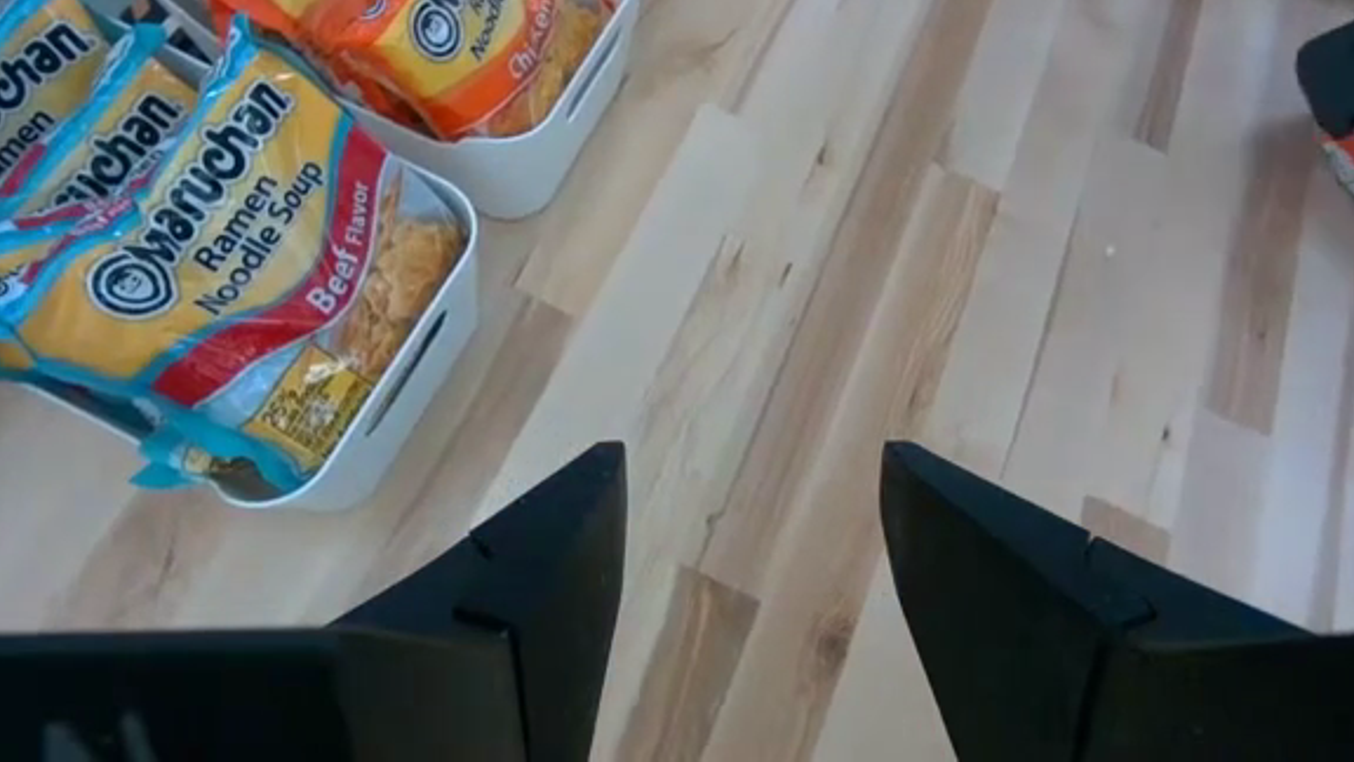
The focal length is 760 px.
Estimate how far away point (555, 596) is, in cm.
7.0
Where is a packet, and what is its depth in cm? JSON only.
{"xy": [231, 290], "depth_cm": 25.2}
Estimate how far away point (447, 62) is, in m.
0.311
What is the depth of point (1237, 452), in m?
0.394
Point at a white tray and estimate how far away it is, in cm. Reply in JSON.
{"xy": [506, 170], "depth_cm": 33.7}
